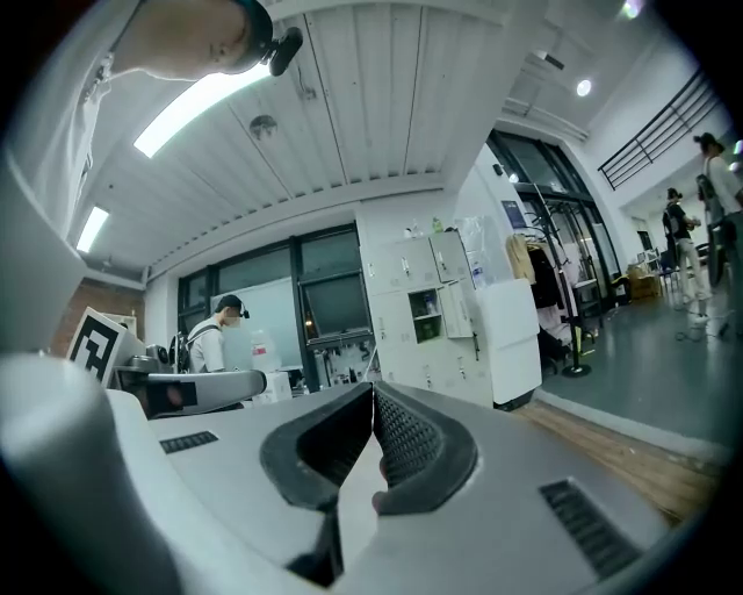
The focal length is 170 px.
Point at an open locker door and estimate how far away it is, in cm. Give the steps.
Location: (455, 309)
Edge pixels: (450, 283), (460, 337)
Size in pixels = sqrt((460 - 450)**2 + (337 - 283)**2) = 55 px
Actual size ~ 40.5 cm
Depth = focal length * actual size / size in pixels = 170 * 40.5 / 55 = 125.2 cm
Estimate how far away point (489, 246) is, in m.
1.405
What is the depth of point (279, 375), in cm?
143.7
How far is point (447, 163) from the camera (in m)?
1.721
